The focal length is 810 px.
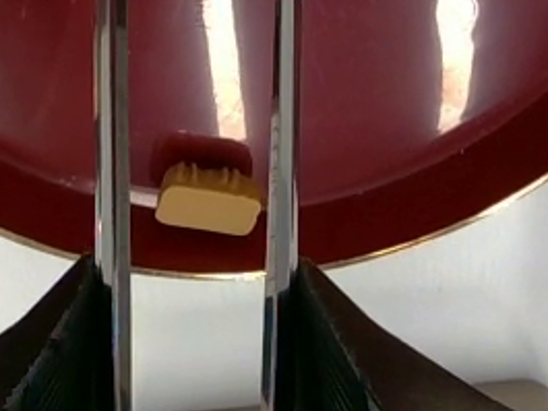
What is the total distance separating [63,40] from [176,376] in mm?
145

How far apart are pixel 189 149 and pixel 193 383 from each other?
0.107 metres

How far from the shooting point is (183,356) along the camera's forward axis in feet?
1.034

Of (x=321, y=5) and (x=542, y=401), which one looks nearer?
(x=321, y=5)

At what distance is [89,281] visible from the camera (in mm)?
125

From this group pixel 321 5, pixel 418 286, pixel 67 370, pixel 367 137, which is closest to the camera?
pixel 67 370

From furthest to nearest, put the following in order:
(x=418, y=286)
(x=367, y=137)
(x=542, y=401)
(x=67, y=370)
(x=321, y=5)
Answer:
(x=542, y=401)
(x=418, y=286)
(x=367, y=137)
(x=321, y=5)
(x=67, y=370)

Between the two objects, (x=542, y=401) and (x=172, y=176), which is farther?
(x=542, y=401)

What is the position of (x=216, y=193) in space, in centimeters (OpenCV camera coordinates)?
(-1.8, -0.4, 25.2)

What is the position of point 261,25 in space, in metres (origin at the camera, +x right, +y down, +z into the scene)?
(-0.004, -0.055, 0.245)

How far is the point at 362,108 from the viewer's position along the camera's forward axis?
264 mm

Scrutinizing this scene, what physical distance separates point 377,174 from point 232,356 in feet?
0.313

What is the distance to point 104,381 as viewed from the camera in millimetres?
123

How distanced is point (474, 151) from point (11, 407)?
0.719 ft

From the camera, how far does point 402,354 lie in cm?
9.9

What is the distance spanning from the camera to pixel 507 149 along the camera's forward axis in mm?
269

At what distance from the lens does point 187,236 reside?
266 millimetres

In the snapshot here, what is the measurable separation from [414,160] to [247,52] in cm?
6.9

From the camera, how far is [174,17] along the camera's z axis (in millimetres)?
240

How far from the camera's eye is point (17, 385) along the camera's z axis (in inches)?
3.36

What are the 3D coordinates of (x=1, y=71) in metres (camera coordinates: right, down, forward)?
(-0.083, -0.041, 0.241)

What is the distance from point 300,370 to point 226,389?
0.723 ft
